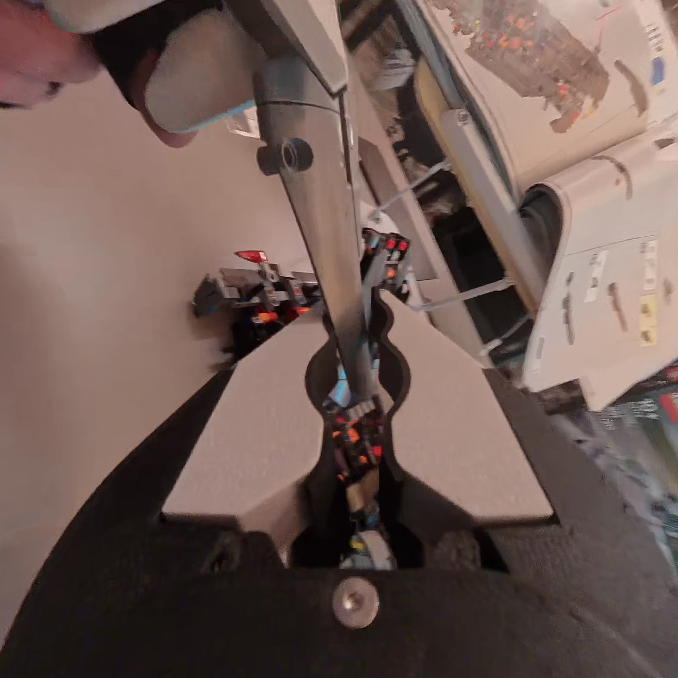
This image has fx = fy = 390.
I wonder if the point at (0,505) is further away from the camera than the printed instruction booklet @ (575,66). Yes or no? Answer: No
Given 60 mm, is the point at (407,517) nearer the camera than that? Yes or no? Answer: No
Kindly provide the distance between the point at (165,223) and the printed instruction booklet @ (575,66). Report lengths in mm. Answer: 388
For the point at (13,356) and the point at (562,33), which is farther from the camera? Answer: point at (562,33)
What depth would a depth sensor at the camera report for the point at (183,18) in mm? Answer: 132
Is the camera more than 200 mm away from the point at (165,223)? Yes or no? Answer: Yes
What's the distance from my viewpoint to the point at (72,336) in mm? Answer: 217
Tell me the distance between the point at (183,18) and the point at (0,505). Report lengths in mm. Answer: 202
